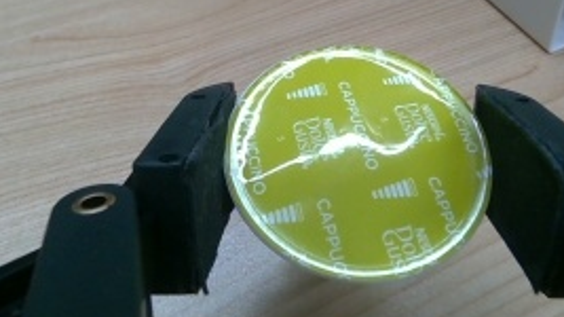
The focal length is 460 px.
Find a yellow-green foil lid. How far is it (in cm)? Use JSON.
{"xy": [360, 172], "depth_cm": 7.9}
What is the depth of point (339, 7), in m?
0.21
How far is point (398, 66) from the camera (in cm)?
8.9
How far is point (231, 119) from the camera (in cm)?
8.5
